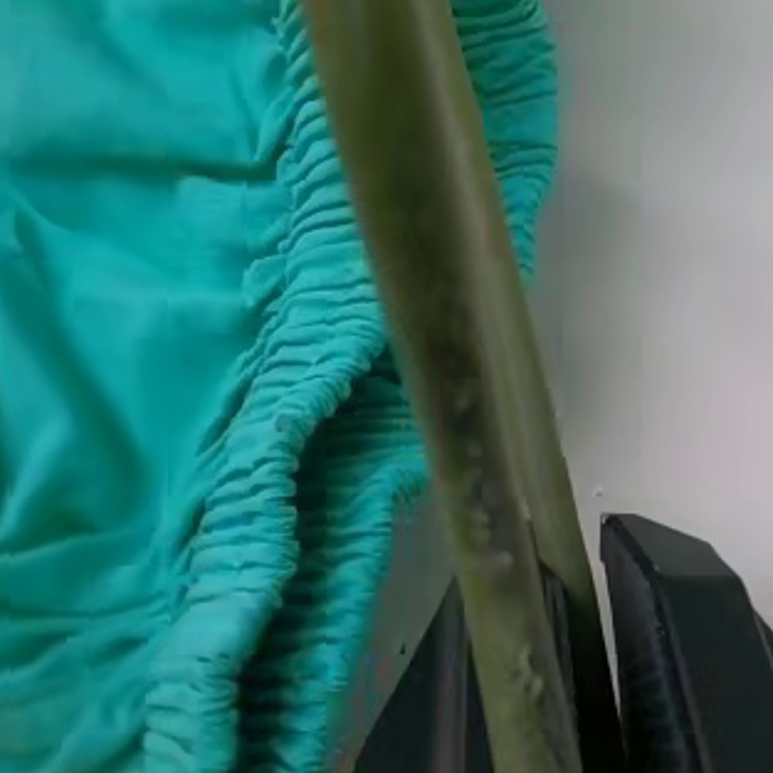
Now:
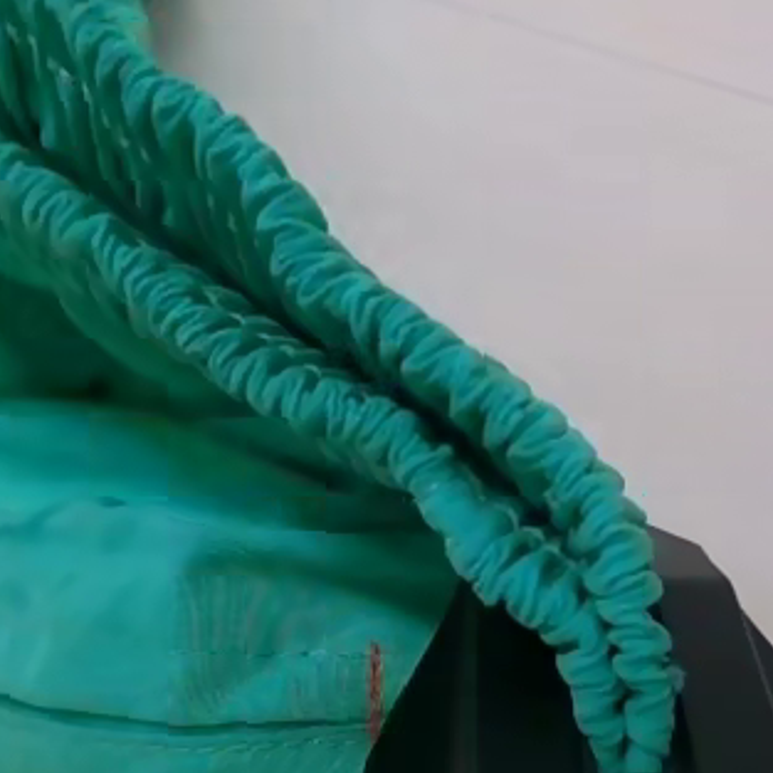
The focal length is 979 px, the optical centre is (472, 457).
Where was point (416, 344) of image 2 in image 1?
moved
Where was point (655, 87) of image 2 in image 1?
out of view
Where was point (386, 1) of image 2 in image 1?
out of view
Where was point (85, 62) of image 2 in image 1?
out of view
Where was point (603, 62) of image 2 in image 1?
out of view
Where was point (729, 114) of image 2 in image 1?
out of view
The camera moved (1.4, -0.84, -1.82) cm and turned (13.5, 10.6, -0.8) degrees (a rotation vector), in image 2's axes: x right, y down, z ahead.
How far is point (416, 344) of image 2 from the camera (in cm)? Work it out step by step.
Match in image 1: it moved, so can't triangulate
Depth ~ 7.2 cm
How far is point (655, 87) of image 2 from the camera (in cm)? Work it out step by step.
Match in image 1: out of view, so can't triangulate
Depth ~ 26.6 cm
